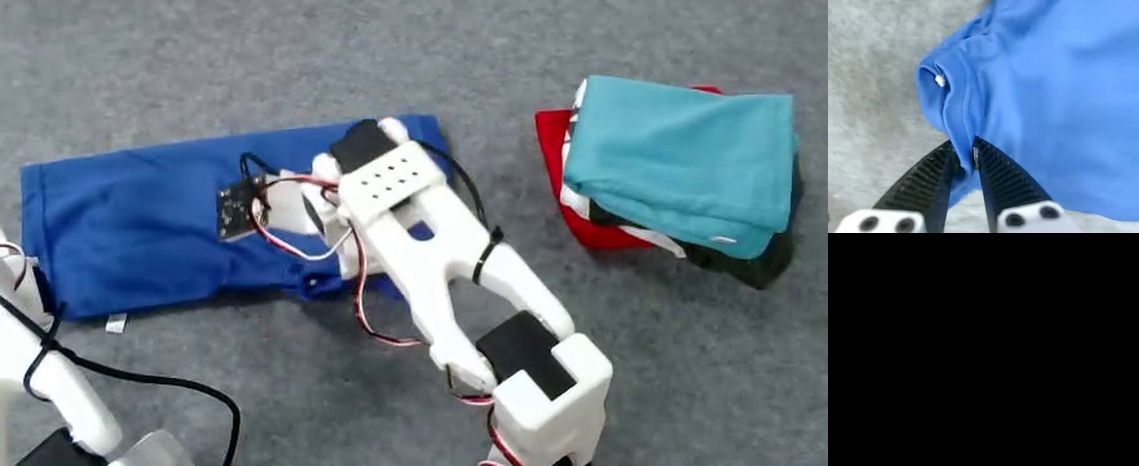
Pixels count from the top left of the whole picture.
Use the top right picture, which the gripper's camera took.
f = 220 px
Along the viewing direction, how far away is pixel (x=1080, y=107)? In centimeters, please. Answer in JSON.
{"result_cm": 13.4}

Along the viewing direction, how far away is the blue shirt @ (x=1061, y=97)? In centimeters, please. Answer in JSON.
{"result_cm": 13.2}

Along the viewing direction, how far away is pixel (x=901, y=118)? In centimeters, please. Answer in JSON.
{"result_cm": 15.6}

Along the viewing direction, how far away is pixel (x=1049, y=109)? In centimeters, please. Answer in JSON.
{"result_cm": 13.7}

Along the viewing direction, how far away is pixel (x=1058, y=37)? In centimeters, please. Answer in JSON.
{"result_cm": 11.6}

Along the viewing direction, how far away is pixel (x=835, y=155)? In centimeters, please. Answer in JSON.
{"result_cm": 17.8}

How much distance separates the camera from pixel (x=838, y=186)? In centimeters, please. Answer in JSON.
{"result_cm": 19.8}

